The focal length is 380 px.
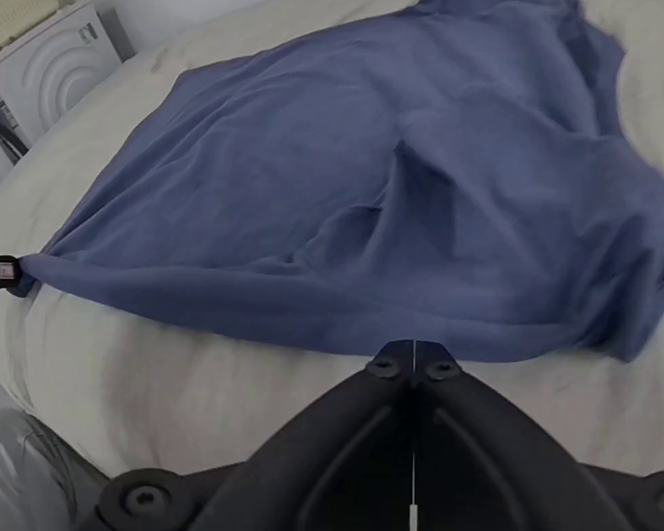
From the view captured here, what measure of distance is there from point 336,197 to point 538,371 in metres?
0.175

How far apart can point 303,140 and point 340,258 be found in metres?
0.160

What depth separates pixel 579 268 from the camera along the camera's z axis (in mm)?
146

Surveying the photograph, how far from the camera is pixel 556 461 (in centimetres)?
5.7

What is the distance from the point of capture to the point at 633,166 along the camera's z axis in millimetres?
145

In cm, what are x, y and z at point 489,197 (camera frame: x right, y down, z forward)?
(8.0, -3.3, 18.2)

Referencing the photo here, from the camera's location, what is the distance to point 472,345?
161mm

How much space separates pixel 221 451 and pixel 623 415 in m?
0.194

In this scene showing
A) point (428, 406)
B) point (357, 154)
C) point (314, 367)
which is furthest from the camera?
point (357, 154)

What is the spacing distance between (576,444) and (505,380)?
0.043 m

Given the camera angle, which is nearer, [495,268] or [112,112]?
[495,268]

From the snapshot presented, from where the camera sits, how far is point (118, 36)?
1409 millimetres

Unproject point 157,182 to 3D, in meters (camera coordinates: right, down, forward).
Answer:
(-0.187, -0.077, 0.380)

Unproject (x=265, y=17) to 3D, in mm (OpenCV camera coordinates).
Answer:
(-182, -564, 772)

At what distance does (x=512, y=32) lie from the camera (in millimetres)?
304

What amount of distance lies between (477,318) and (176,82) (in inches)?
25.79

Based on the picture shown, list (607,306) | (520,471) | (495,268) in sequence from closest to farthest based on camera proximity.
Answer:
(520,471), (607,306), (495,268)

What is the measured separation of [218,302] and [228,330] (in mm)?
18

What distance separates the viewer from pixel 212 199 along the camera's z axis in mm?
328

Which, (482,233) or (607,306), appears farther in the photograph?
(482,233)

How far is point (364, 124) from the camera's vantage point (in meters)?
0.314

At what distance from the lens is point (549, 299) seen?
15.2 centimetres
